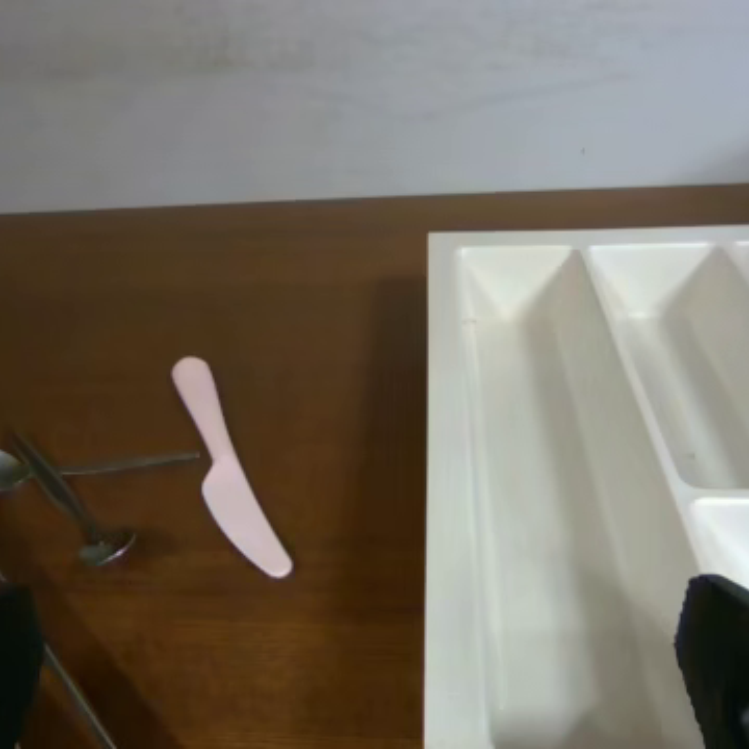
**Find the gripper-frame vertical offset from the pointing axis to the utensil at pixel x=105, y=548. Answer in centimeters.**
13.0 down

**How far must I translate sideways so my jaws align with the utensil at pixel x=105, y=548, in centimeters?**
11.7 to the left

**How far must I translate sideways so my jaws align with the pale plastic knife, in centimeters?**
6.5 to the left

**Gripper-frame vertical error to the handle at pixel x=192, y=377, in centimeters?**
10.5 down

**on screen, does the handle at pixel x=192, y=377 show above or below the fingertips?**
above

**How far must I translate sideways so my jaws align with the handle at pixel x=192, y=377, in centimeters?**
10.3 to the left

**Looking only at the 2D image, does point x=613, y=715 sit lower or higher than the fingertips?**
lower

